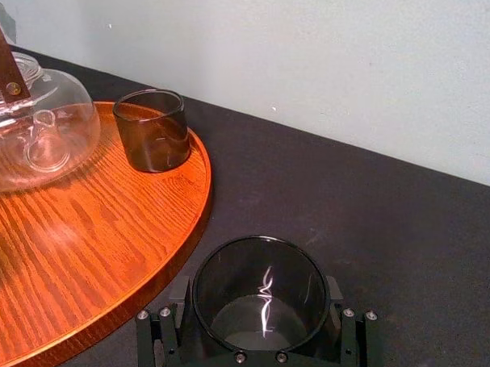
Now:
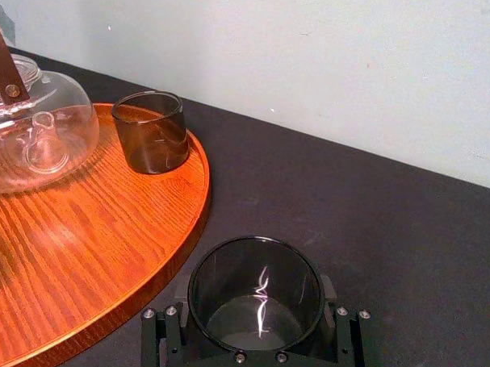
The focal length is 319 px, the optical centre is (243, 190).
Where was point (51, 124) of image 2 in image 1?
[52, 122]
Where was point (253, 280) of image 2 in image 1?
[257, 279]
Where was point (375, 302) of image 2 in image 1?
[378, 301]
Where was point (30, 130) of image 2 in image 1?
[31, 128]
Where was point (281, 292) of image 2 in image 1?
[285, 292]
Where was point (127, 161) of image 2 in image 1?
[129, 160]
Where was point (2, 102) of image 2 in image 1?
[2, 100]
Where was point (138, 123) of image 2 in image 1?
[139, 121]
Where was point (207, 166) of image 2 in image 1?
[208, 165]
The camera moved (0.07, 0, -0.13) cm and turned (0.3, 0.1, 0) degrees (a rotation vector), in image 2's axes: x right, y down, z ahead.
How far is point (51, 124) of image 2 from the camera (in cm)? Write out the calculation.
Same point in image 1: (52, 122)
Lens distortion: small
Without the rotation = (52, 122) rotated by (-0.3, -0.1, 0) degrees = (51, 124)
Disparity in x = 51 − 51 = 0 px, too small to triangulate
Depth by eye ≈ 27.5 cm
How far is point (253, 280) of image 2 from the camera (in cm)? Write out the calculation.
Same point in image 1: (257, 279)
Lens distortion: small
Without the rotation = (257, 279) rotated by (-0.3, -0.1, 0) degrees = (256, 281)
Disparity in x = 256 − 253 = 3 px, too small to triangulate
Depth by eye ≈ 19.4 cm
